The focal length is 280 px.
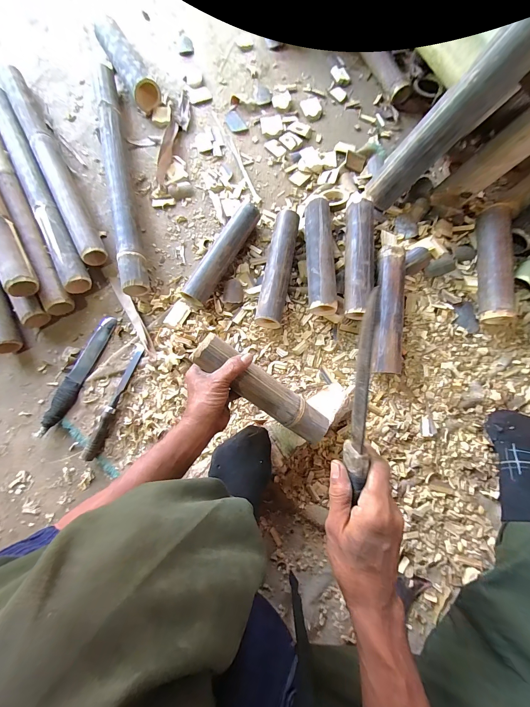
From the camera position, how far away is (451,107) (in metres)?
0.479

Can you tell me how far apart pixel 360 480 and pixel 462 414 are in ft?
1.323

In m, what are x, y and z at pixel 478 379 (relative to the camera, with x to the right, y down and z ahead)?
(0.444, 0.055, 0.576)

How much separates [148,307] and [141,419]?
25.0cm

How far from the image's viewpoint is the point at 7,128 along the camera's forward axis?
67.8 cm

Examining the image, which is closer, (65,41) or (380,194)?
(380,194)

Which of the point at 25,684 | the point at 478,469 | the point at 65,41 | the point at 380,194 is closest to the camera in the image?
the point at 25,684

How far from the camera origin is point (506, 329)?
59.8 centimetres

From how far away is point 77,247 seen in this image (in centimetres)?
61.1

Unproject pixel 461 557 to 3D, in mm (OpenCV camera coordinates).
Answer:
(363, 377, 512)

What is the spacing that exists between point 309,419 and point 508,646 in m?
0.358

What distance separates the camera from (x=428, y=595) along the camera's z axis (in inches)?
19.84

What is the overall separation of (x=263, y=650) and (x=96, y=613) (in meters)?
0.334

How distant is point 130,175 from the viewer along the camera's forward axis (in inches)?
26.36

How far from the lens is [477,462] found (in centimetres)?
54.2

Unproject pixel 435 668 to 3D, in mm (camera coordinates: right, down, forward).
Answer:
(217, 401, 352)

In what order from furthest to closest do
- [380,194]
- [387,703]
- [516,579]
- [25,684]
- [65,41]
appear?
1. [65,41]
2. [380,194]
3. [516,579]
4. [387,703]
5. [25,684]

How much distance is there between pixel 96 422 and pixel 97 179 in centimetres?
60.5

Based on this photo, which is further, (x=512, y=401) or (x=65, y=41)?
(x=65, y=41)

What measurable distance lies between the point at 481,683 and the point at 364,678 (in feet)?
0.654

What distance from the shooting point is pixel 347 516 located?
0.292 m

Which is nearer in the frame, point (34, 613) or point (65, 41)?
point (34, 613)

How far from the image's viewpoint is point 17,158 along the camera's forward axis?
0.663 meters
